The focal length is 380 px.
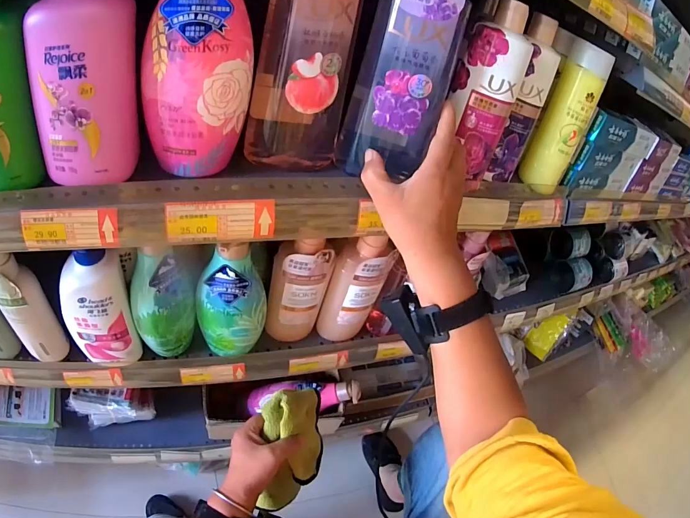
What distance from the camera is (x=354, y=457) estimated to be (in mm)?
875

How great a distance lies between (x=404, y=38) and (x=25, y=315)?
48.8 centimetres

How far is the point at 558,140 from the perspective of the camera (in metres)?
0.41

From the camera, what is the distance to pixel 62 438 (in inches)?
21.80

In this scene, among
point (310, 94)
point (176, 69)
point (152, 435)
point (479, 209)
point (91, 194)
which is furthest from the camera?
point (91, 194)

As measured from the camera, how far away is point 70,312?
1.150ft

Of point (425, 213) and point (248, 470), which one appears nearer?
point (425, 213)

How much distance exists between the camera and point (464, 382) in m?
0.32

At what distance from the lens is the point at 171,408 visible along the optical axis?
65.2 centimetres

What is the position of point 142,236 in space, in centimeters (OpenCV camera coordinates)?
(-20.8, -2.1, 35.7)

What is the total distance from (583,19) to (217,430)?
867 millimetres

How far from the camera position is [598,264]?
0.88 metres

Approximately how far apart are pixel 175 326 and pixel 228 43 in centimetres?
35.6

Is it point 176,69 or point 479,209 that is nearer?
point 176,69

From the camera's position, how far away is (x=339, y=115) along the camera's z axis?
1.146 ft

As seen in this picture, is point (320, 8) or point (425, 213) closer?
point (320, 8)

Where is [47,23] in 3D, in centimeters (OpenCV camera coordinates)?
(-20.0, -15.9, 16.4)

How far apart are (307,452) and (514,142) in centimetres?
43.7

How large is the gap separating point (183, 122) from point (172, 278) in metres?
0.20

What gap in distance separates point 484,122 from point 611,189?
13.89 inches

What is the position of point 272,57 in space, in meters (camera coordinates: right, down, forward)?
(-0.057, -0.166, 0.280)

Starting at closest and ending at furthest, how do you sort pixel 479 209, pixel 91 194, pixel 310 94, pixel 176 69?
pixel 176 69, pixel 310 94, pixel 479 209, pixel 91 194

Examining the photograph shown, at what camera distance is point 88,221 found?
0.26 metres
